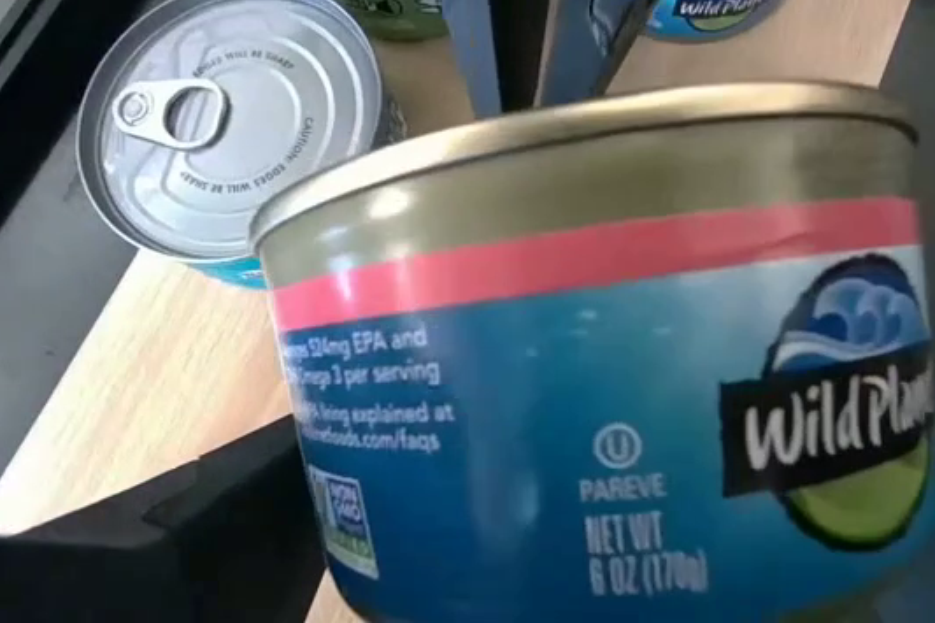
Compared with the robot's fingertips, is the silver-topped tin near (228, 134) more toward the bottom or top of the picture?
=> top
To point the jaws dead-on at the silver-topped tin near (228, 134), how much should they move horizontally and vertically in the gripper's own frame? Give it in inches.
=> left by 3.7 inches, then up by 1.9 inches
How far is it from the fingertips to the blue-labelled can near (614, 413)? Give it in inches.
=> roughly 2.3 inches
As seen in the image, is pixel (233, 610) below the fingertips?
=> yes
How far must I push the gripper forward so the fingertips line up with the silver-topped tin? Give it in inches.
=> roughly 2.5 inches
